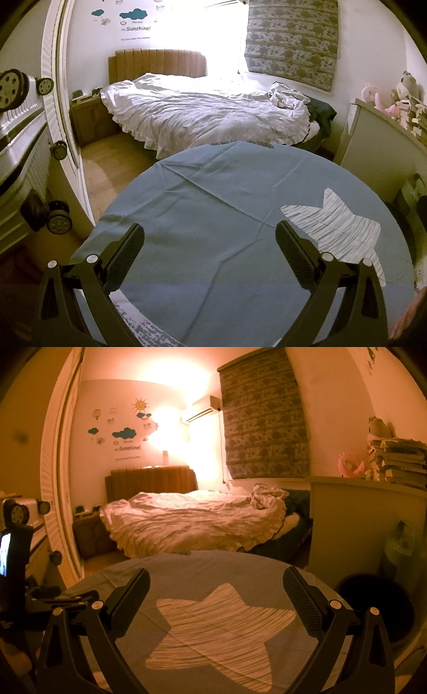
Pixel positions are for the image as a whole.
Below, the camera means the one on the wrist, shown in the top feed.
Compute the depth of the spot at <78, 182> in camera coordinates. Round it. About 85 centimeters
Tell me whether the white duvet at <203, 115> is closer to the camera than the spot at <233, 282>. Nope
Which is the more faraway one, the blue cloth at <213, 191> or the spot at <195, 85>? The spot at <195, 85>
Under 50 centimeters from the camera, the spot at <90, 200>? Nope
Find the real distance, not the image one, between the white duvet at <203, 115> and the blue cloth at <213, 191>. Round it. About 58 centimeters
